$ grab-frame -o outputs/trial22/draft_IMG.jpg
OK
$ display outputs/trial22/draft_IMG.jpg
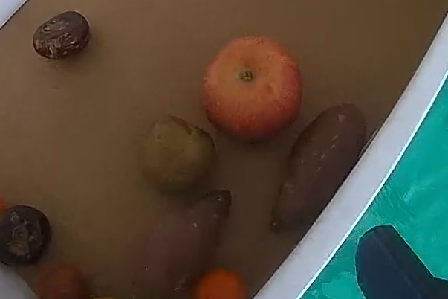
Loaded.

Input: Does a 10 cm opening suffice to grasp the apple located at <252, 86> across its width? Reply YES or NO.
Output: YES.
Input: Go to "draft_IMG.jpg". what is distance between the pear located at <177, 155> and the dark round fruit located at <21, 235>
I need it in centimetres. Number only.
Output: 12.5
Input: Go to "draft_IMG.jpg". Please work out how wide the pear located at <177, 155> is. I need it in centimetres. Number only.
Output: 4.9
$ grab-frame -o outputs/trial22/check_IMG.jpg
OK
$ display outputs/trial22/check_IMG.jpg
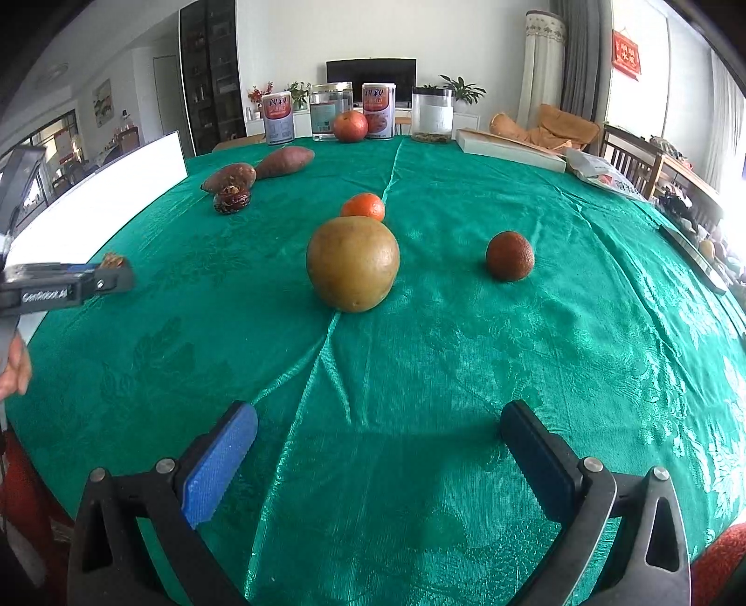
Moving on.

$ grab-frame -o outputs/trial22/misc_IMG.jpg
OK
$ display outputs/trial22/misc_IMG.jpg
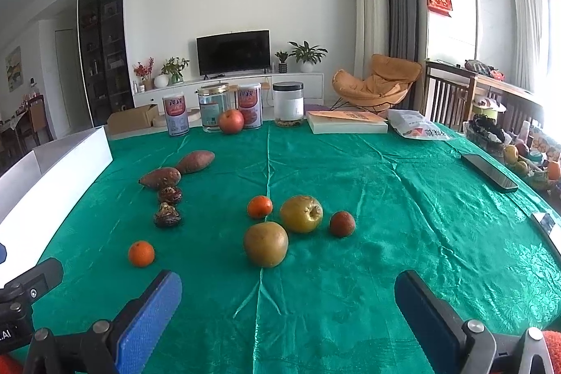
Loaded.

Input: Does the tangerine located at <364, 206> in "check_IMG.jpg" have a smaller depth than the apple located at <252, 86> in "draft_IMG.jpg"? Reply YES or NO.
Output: YES.
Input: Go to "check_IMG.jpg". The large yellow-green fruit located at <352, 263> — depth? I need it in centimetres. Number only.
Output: 12.4
